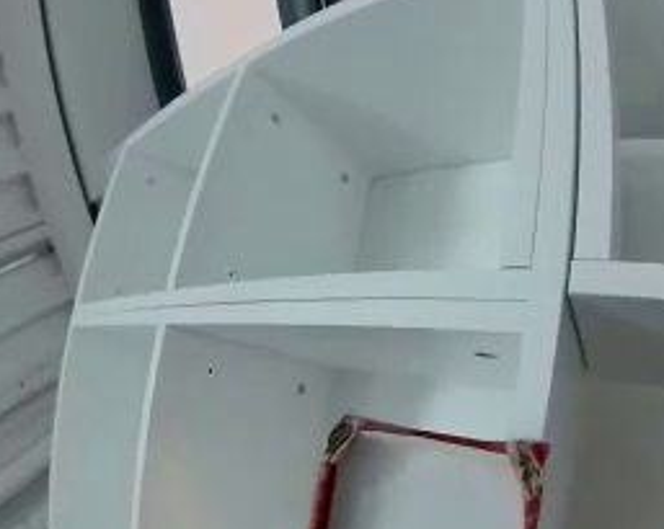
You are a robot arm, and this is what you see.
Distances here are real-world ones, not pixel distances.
1. I'm wondering how far the spot at 474,429 is from the spot at 546,125. Tell me briefly.
roughly 32.4 centimeters
2. What's the depth of the spot at 541,279 in this frame? Answer in a sentence.
That's 16.6 centimeters.
3. Work out whether the spot at 652,398 or the spot at 546,125 is the more distant one. Answer in a sentence.
The spot at 652,398, it's more distant.
4. Work out how far the spot at 151,525 is from the camera's viewpoint. Answer in a sentence.
That's 31.2 centimeters.
5. Tell me the distance between the spot at 83,357 and the spot at 151,525. Answer in a sentence.
I get 36.5 centimeters.
6. How far is the spot at 83,357 beyond the spot at 474,429 as seen from the camera? Tell me briefly.
Something like 19.9 centimeters.
7. How far would I have to move to get from the spot at 652,398 to the spot at 541,279 in a straight line? Tell me briefly.
Looks like 67.0 centimeters.
